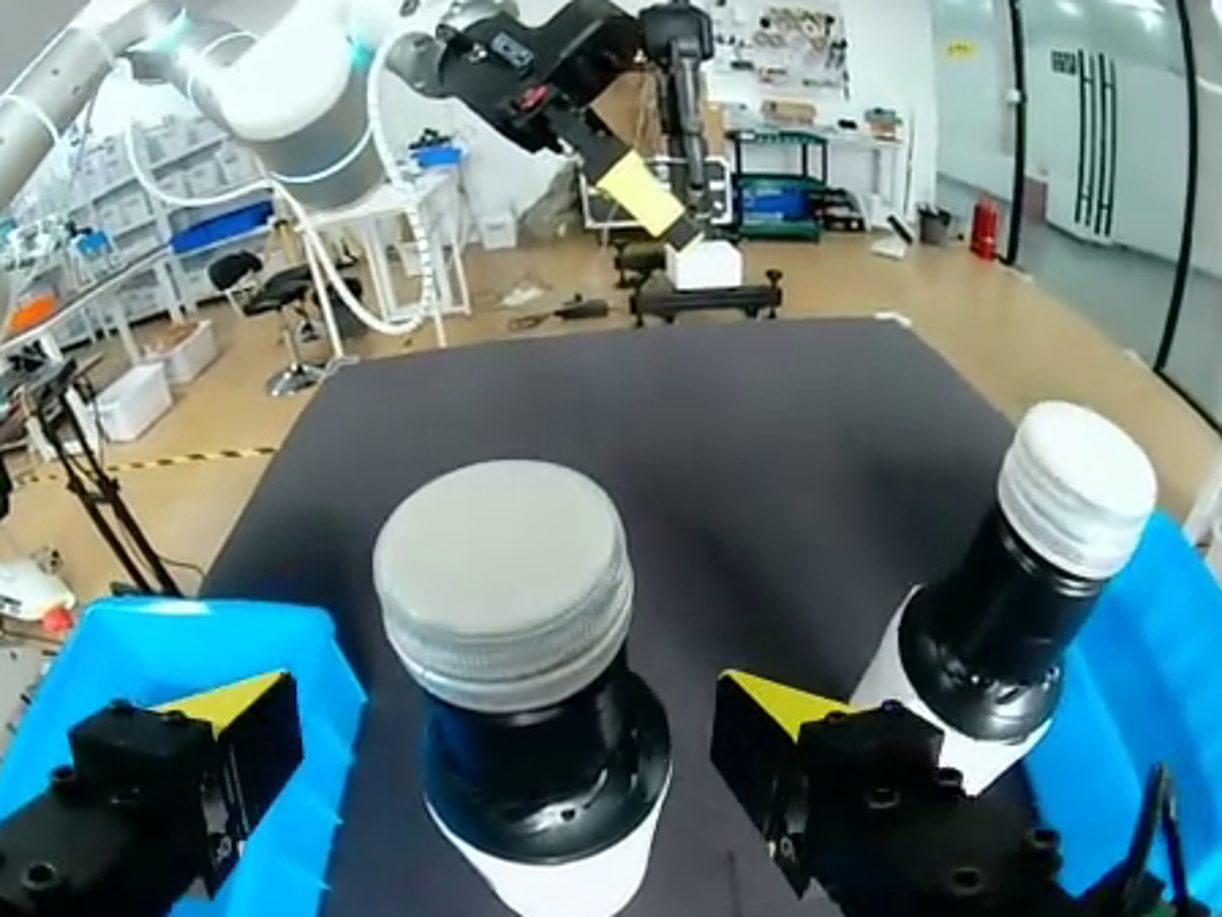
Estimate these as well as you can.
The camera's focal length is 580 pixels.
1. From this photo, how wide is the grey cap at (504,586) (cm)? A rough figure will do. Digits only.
4
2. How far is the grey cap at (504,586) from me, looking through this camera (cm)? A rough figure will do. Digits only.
8
